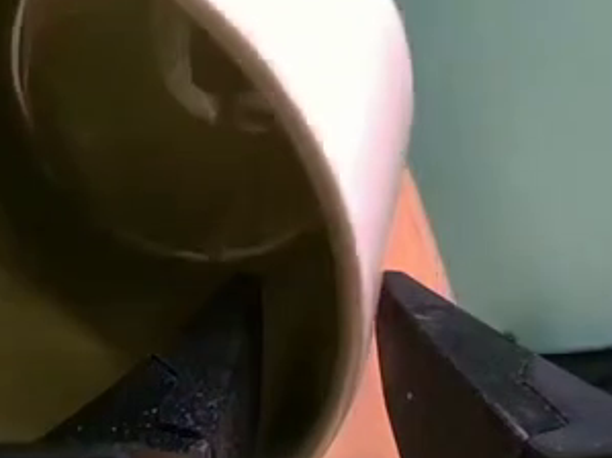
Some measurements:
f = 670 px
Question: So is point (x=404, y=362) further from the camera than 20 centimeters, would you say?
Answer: No

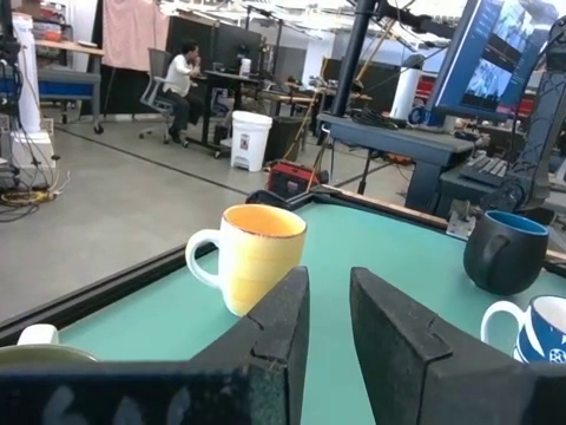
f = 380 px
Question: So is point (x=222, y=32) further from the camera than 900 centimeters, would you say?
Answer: No

